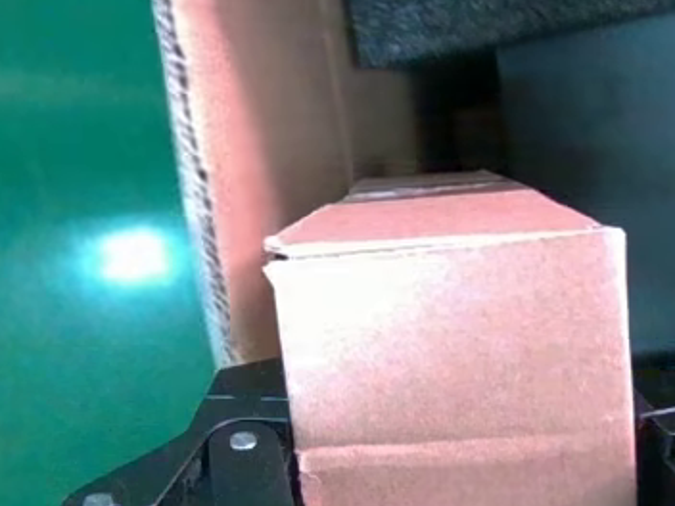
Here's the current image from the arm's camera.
Camera-to-spot at pixel 303,73 range, in meters? Answer: 0.309
Camera-to-spot at pixel 656,83 range, in meters? Answer: 0.423
Camera-to-spot at pixel 407,104 range, in meters? Answer: 0.448
Camera-to-spot at pixel 545,152 range, in meters? Answer: 0.447
Camera-to-spot at pixel 637,0 range, in meters? Answer: 0.328
Camera-to-spot at pixel 300,104 range, in meters? Answer: 0.299
Measure the spot at pixel 637,0 to the spot at pixel 290,161, straight line. I need it in meters. Answer: 0.155
